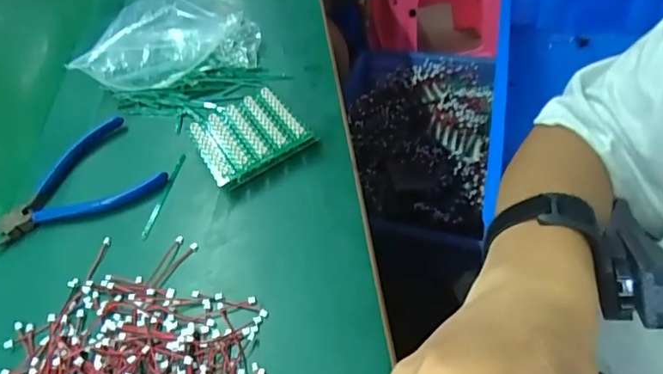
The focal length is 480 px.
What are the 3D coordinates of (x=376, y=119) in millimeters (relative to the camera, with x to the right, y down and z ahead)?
(88, -132, 934)

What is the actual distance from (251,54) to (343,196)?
8.46 inches

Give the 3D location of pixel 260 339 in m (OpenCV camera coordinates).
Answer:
(-0.046, 0.099, 0.324)

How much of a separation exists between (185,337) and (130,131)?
0.243 meters

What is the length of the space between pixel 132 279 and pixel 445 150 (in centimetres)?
65.7

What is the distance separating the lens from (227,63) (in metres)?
0.507

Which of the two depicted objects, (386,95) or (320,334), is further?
(386,95)

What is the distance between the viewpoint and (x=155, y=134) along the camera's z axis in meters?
0.478

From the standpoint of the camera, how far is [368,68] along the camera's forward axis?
1098 mm

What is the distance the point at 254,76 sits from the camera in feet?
1.639

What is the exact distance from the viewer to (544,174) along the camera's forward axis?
0.360m

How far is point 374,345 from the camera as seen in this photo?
31.6cm

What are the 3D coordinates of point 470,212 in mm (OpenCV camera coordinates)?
(253, 46, 875)

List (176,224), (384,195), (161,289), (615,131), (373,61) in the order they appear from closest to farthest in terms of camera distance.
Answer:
(615,131) → (161,289) → (176,224) → (384,195) → (373,61)

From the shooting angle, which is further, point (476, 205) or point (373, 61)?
point (373, 61)

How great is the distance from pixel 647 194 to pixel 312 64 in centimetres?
32.6

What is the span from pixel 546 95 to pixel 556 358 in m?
1.012

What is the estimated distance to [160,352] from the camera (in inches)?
12.70

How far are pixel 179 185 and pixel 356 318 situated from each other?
19.5 cm

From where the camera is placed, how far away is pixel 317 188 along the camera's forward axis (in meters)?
0.401

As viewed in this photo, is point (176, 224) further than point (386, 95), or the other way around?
point (386, 95)

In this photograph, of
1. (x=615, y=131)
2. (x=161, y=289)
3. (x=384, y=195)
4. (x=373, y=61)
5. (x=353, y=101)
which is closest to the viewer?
(x=615, y=131)

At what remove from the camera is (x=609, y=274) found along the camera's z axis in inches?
9.90
